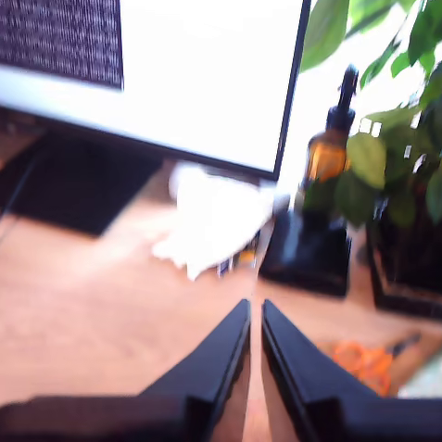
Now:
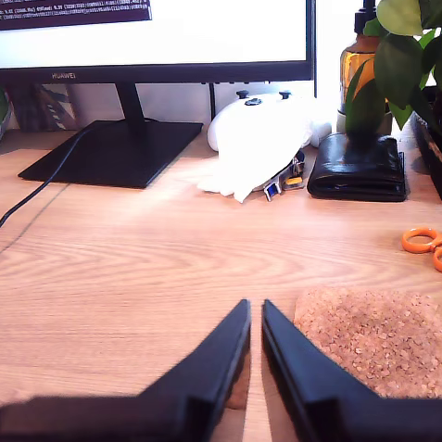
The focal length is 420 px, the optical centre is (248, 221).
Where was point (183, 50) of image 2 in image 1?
[153, 127]
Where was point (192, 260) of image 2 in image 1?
[137, 351]
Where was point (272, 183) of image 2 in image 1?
[226, 262]
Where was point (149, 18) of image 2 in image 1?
[121, 88]
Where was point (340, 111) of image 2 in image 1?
[300, 189]
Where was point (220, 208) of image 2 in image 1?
[171, 282]
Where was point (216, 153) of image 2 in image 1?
[174, 203]
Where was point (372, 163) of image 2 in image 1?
[320, 259]
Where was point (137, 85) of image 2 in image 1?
hidden
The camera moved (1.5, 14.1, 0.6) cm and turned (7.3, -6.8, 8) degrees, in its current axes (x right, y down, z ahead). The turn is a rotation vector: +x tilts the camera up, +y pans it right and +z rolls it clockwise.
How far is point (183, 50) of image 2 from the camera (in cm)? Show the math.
Same point in image 1: (153, 127)
Lens distortion: small
Without the rotation = (153, 127) rotated by (-7.3, 6.8, -8) degrees = (197, 193)
Disparity in y = 193 - 50 = 143 px
Pixels from centre = 193 - 221 = -28 px
Depth = (focal length * move down - pixels from centre * move ahead) / disparity = (420 * 14.1 - (-28) * 0.6) / 143 = (5922 - (-16.8)) / 143 = 5938.8 / 143 = 41.5 cm
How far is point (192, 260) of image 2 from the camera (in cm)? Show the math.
Same point in image 1: (137, 351)
Lens distortion: small
Without the rotation = (137, 351) rotated by (-7.3, 6.8, -8) degrees = (208, 420)
Disparity in y = 420 - 260 = 160 px
Pixels from centre = 420 - 221 = 199 px
Depth = (focal length * move down - pixels from centre * move ahead) / disparity = (420 * 14.1 - 199 * 0.6) / 160 = (5922 - 119.4) / 160 = 5802.6 / 160 = 36.3 cm
